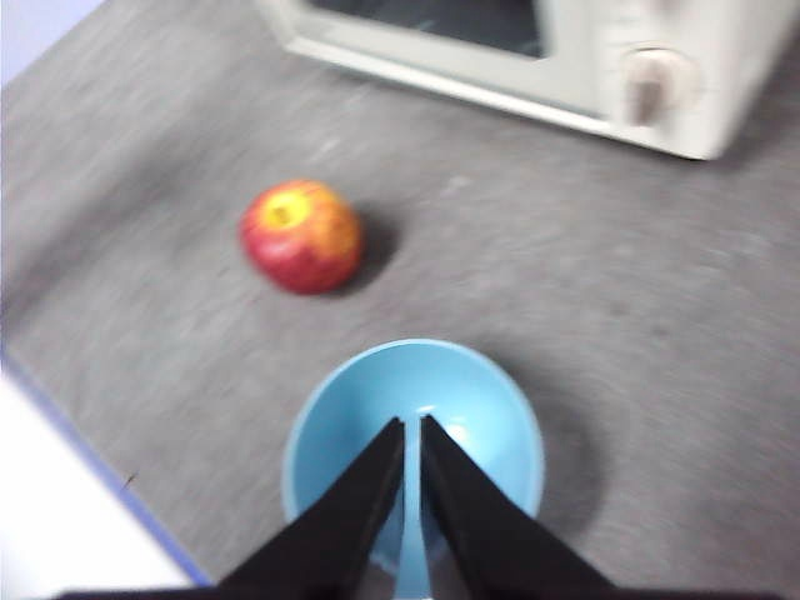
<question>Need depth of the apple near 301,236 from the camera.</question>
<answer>33.8 centimetres.</answer>
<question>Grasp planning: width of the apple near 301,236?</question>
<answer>7.9 centimetres.</answer>
